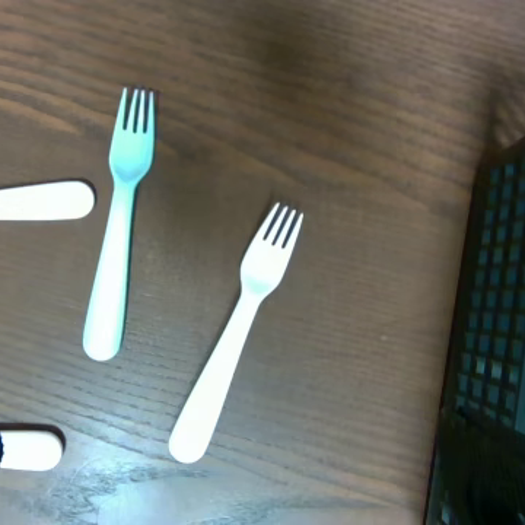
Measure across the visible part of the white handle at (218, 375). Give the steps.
Real span ≈ 10.8 cm
Edges: (180, 461), (254, 295)
Span in pixels = √((254 - 180)² + (461 - 295)²) = 182 px
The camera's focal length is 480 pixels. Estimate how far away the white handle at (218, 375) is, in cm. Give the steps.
Depth = focal length · real span / span in pixels = 480 · 10.8 / 182 = 28.5 cm
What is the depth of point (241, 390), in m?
0.285
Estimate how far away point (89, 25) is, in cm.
29.3
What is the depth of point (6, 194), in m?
0.280
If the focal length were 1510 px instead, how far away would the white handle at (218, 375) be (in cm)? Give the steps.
Depth = focal length · real span / span in pixels = 1510 · 10.8 / 182 = 89.6 cm
